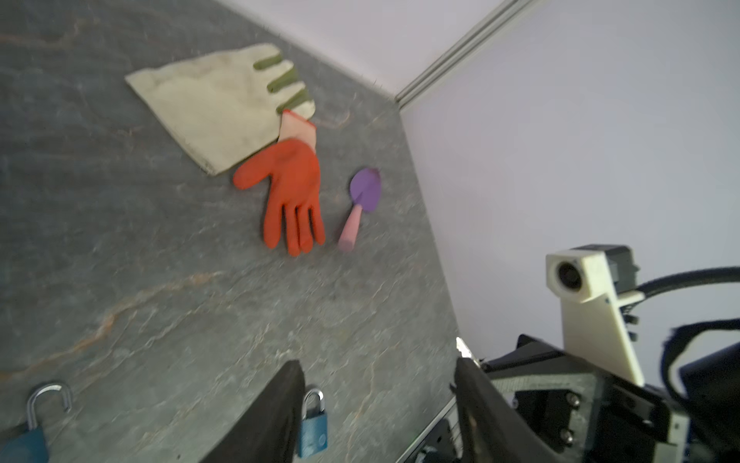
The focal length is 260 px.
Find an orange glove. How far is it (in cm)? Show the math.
Location: (286, 161)
Edges: (264, 149), (313, 240)
Size in the image = √((313 - 264)² + (240 - 149)²) = 103 px
Physical size ≈ 14.3 cm
Depth = focal length · physical size / size in the image = 260 · 14.3 / 103 = 36.1 cm
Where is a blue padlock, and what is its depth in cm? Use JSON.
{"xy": [314, 431], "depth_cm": 31.0}
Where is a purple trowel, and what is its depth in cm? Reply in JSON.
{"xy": [366, 180], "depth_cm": 52.7}
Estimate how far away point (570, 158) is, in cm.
53.3
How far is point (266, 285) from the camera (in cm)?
33.5
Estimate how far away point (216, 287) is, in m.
0.294
